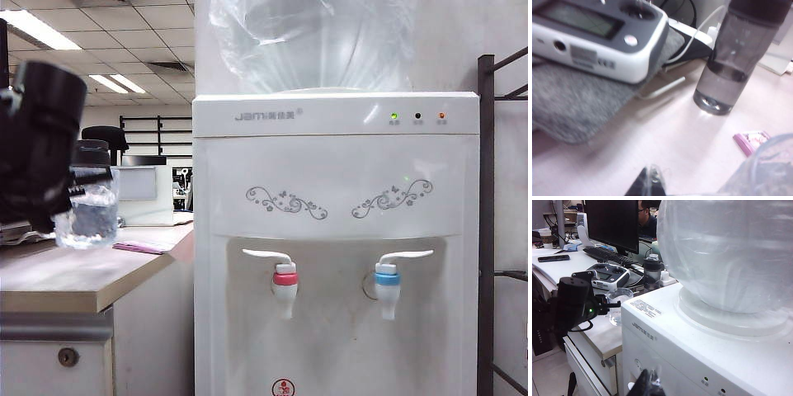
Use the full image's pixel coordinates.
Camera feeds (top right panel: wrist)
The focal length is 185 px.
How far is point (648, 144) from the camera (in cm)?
22.8
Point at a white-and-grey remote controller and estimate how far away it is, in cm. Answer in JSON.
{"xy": [593, 33], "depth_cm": 18.7}
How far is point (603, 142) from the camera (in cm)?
21.5
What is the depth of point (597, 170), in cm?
18.8
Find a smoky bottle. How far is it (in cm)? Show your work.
Position in the image: (732, 61)
Endpoints: (717, 38), (757, 61)
Size in the image = sqrt((757 - 717)**2 + (61 - 38)**2) = 46 px
True size ~ 6.5 cm
Distance = focal length * true size / size in the image = 185 * 6.5 / 46 = 26.1 cm
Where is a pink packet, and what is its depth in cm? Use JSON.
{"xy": [752, 140], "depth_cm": 26.4}
